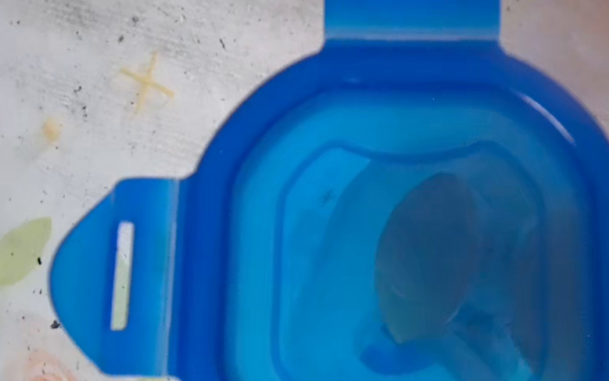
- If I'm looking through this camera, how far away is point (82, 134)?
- 0.312 meters
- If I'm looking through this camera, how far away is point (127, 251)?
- 0.101 meters
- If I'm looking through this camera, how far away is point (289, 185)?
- 0.102 meters
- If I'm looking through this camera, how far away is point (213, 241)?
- 0.101 meters
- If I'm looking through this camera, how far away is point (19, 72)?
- 0.325 meters
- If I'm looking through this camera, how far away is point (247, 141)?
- 0.105 meters
